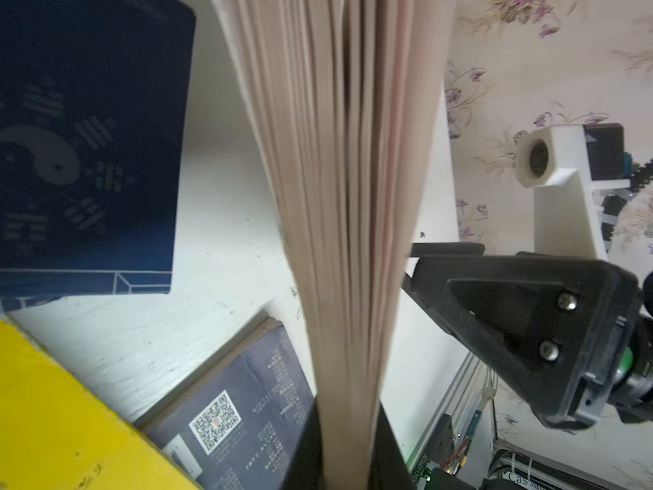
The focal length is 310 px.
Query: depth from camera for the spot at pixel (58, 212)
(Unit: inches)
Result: 5.1 in from the camera.
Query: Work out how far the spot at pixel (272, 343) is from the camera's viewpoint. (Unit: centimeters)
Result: I'd say 22.5 cm.
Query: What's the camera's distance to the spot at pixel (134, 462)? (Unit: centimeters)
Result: Looks like 15.6 cm.
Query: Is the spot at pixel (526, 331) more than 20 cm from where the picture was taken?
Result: no
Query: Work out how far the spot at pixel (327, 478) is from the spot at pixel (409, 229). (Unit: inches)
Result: The distance is about 2.1 in.
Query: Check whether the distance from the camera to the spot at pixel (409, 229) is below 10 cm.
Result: yes
